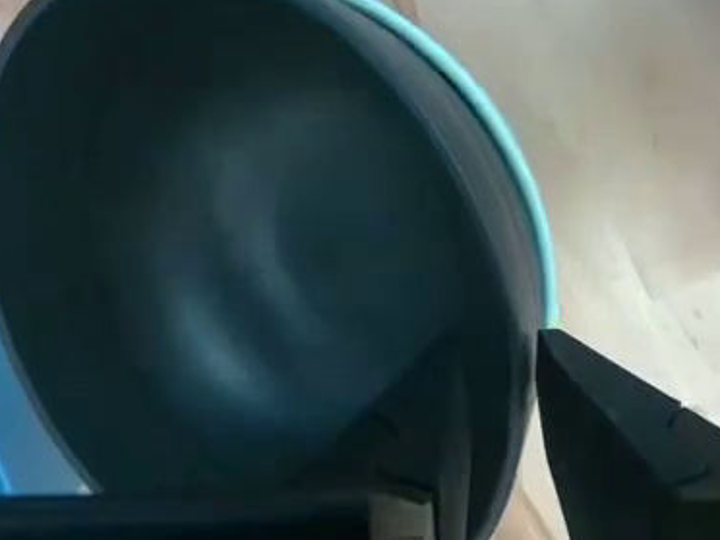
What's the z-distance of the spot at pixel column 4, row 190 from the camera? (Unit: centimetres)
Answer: about 14.9 cm
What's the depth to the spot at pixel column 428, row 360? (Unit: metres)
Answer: about 0.090 m
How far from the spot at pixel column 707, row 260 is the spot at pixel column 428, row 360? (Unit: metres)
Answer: about 0.142 m
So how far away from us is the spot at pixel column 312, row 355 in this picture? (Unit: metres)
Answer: about 0.166 m
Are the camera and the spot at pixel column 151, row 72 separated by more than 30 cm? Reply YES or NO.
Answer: NO
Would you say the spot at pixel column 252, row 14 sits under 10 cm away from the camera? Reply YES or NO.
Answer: NO
